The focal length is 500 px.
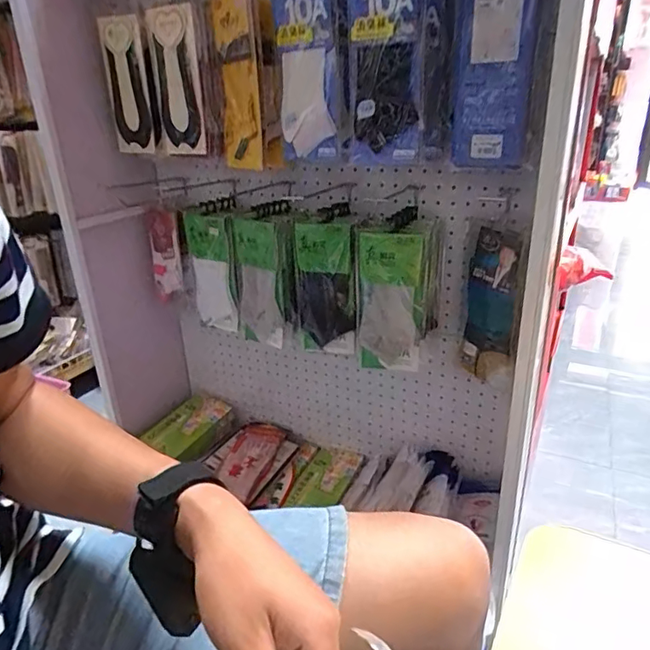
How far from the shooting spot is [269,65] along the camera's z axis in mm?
790

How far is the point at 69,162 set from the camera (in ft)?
3.033

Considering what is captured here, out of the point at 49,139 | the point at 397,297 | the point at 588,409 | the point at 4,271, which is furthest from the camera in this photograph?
the point at 588,409

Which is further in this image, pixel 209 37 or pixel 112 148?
pixel 112 148

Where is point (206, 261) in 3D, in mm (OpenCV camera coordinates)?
(-237, -126, 1012)

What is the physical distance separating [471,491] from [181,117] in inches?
35.09

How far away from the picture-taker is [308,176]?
37.39 inches

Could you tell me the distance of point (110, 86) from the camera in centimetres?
96.2

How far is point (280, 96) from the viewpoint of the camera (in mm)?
797

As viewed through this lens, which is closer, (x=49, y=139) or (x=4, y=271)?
(x=4, y=271)

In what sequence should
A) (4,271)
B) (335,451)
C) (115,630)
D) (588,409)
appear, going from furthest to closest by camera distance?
(588,409) > (335,451) > (115,630) > (4,271)

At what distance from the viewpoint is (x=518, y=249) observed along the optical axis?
707 mm

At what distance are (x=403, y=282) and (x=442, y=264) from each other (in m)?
0.115

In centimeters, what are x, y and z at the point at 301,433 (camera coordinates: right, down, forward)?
(-5.4, 25.6, 119.2)

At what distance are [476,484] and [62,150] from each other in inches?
40.01

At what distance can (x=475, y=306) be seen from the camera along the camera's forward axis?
2.639 feet

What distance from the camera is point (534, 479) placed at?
144.9 cm

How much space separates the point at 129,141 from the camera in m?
0.957

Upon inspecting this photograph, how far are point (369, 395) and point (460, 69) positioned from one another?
2.084 feet

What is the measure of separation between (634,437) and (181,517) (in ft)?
5.328

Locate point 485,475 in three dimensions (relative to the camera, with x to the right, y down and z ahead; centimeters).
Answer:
(32.5, 30.6, 101.5)

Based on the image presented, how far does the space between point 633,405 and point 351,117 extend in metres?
1.473
